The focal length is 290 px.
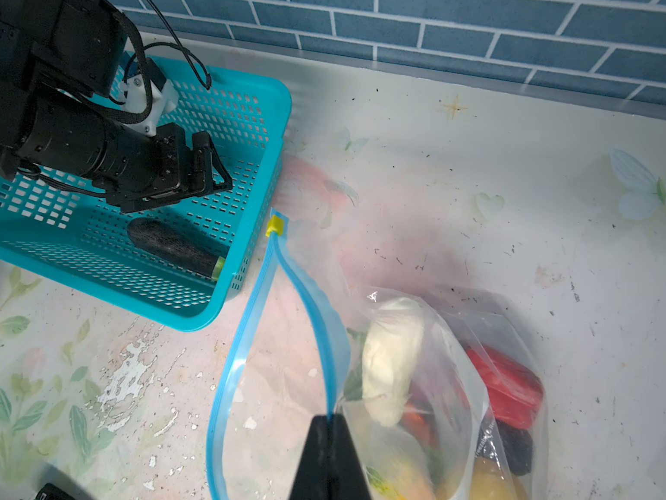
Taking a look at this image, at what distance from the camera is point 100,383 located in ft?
1.227

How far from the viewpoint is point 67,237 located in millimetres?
412

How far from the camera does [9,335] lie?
406 millimetres

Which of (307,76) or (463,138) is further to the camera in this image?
(307,76)

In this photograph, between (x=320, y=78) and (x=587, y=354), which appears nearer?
(x=587, y=354)

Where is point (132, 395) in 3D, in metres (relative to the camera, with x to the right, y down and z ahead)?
(-0.263, 0.178, 0.366)

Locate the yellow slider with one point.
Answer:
[274,225]

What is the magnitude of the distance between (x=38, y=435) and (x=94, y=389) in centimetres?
9.3

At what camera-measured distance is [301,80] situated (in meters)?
0.453

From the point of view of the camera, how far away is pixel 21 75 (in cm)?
18.7

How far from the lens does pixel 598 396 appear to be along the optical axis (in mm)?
312

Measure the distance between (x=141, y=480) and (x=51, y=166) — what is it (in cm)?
34.6

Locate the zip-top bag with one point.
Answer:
[442,351]

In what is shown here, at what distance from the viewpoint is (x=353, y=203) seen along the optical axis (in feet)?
1.295

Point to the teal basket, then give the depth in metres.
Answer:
(190, 315), 0.277 metres

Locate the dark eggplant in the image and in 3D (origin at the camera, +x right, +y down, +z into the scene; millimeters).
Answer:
(173,248), at (-205, -1, 368)

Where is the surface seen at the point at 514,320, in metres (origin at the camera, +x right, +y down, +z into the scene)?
(0.208, 0.076, 0.339)

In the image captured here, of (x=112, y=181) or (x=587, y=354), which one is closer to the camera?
(x=112, y=181)

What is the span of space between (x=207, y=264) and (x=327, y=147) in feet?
0.731

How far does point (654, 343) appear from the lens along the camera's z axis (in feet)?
1.048

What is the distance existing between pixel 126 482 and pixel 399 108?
58.0 cm
